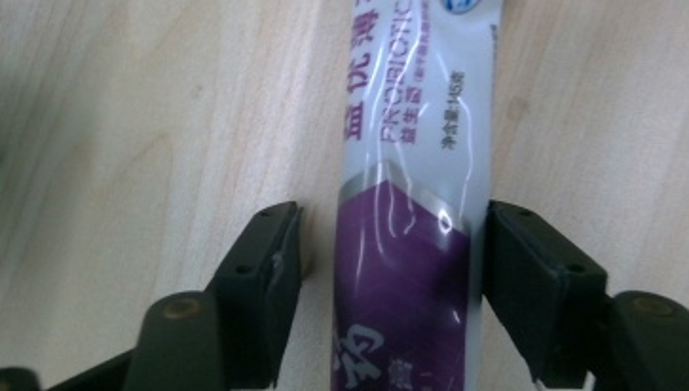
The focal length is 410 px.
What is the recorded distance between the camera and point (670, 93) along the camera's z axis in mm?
108

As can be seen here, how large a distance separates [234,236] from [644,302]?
0.300ft

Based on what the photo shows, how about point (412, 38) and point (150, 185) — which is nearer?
point (412, 38)

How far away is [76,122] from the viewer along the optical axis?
11.3 cm

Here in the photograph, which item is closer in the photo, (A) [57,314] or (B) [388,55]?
(B) [388,55]

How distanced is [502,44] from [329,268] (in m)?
0.076

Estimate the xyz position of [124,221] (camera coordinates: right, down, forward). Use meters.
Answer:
(-0.060, 0.007, 0.113)

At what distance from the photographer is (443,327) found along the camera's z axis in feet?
0.243

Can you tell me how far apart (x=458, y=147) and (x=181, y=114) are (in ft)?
0.249

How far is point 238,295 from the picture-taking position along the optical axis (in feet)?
0.222

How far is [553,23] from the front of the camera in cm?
11.1

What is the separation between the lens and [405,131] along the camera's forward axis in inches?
2.96

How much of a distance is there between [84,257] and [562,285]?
0.116 metres

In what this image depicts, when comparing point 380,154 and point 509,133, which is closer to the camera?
point 380,154

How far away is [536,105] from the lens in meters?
0.110

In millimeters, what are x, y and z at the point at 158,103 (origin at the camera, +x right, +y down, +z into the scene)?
(-50, -25, 113)

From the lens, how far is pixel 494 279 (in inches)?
3.30

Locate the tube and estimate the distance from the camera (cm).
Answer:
(407, 236), 7.4 cm
